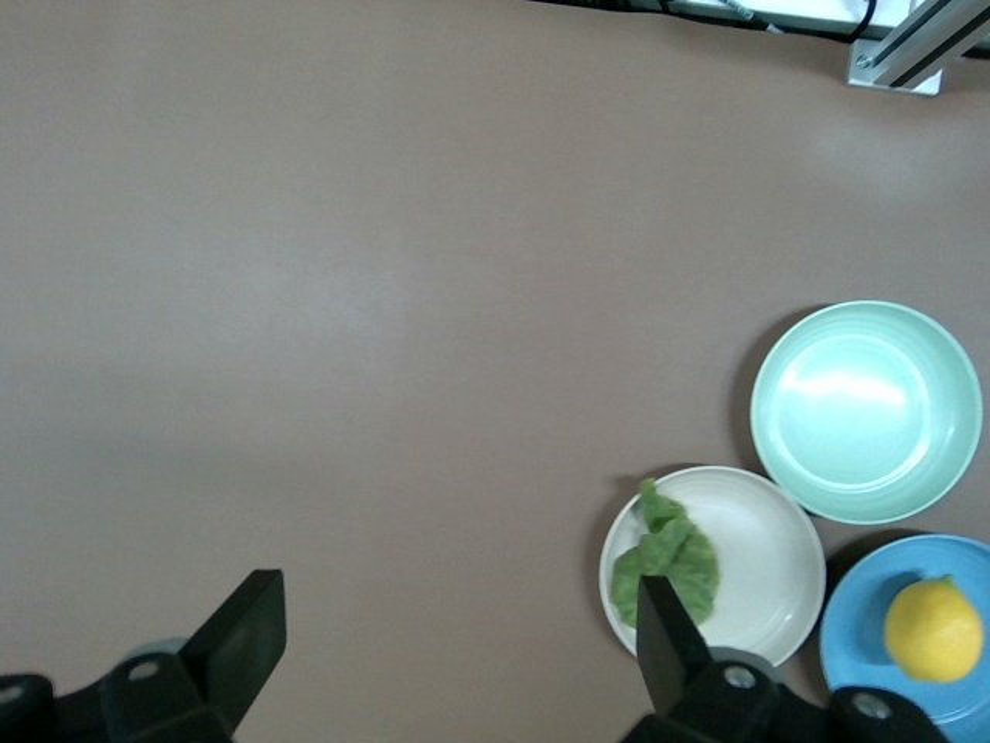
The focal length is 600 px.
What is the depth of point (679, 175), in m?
0.554
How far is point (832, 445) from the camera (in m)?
0.541
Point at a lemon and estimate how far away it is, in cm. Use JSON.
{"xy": [935, 630], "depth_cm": 49.0}
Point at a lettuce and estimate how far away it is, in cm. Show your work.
Location: (664, 561)
Edge pixels: (629, 549), (718, 580)
Size in the image = sqrt((718 - 629)^2 + (580 - 549)^2) = 94 px
Actual size: about 8.5 cm
Depth = focal length * actual size / size in the image = 600 * 8.5 / 94 = 54.3 cm
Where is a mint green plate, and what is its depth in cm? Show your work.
Location: (868, 410)
Edge pixels: (789, 495), (944, 328)
Size in the image = sqrt((944 - 789)^2 + (495 - 328)^2) = 228 px
Actual size: about 19.7 cm
Depth = focal length * actual size / size in the image = 600 * 19.7 / 228 = 51.8 cm
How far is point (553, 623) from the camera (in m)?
0.565
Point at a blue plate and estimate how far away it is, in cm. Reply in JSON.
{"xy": [860, 616], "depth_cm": 53.5}
